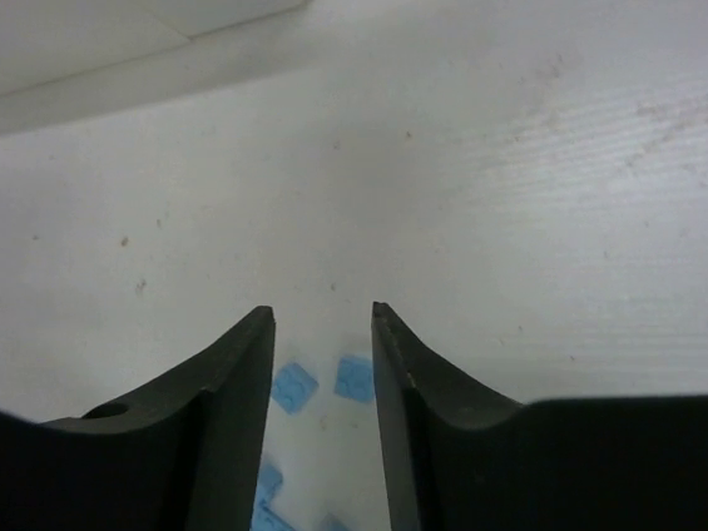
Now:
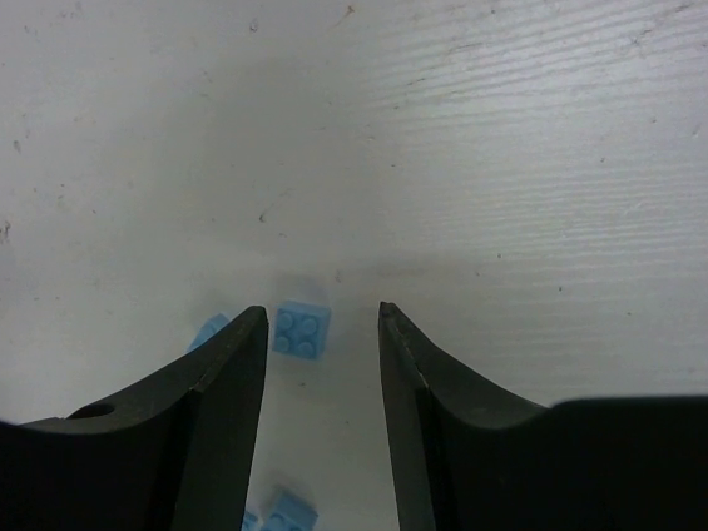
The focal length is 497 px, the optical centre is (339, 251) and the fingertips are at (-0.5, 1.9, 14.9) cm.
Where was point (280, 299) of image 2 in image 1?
[343, 353]
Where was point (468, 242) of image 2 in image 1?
[494, 315]
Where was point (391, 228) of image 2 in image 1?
[432, 301]
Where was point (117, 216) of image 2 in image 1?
[224, 280]
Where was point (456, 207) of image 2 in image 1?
[485, 286]
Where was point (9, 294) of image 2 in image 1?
[137, 336]
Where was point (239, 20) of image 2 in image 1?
[326, 140]
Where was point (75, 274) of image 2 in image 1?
[188, 324]
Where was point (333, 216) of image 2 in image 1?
[388, 288]
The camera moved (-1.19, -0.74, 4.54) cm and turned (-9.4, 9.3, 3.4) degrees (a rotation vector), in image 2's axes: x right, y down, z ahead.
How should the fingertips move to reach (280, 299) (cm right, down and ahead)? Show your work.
Match in image 1: (343, 353)
Lens distortion: small
Without the rotation = (343, 353) rotated by (9.4, -9.3, -3.4) degrees = (266, 273)
Shift in y = 273 - 299 = -26 px
Pixels from centre = 273 - 251 = 22 px
Depth = (focal length * move down - pixels from centre * move ahead) / shift = (497 * (-0.74) - 22 * 4.54) / (-26) = (-367.78 - 99.88) / (-26) = -467.66 / (-26) = 18.0 cm
Right of the camera = (x - centre x) * depth / focal length = (280 - 339) * 18.0 / 497 = -2.1 cm
Down from the camera = (y - centre y) * depth / focal length = (299 - 251) * 18.0 / 497 = 1.7 cm
Offset = (right, down, depth) - fingertips = (-2.1, 1.7, 18.0) - (-0.5, 1.9, 14.9) = (-1.6, -0.2, 3.1) cm
Between the fingers? no
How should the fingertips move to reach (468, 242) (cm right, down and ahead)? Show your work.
Match in image 1: (494, 315)
Lens distortion: small
Without the rotation = (494, 315) rotated by (9.4, -9.3, -3.4) degrees = (409, 226)
Shift in x = 409 - 468 = -59 px
Pixels from centre = 409 - 339 = 70 px
Depth = (focal length * move right - pixels from centre * move ahead) / shift = (497 * (-1.19) - 70 * 4.54) / (-59) = (-591.43 - 317.8) / (-59) = -909.23 / (-59) = 15.4 cm
Right of the camera = (x - centre x) * depth / focal length = (468 - 339) * 15.4 / 497 = 4.0 cm
Down from the camera = (y - centre y) * depth / focal length = (242 - 251) * 15.4 / 497 = -0.3 cm
Offset = (right, down, depth) - fingertips = (4.0, -0.3, 15.4) - (-0.5, 1.9, 14.9) = (4.5, -2.2, 0.5) cm
Between the fingers? no
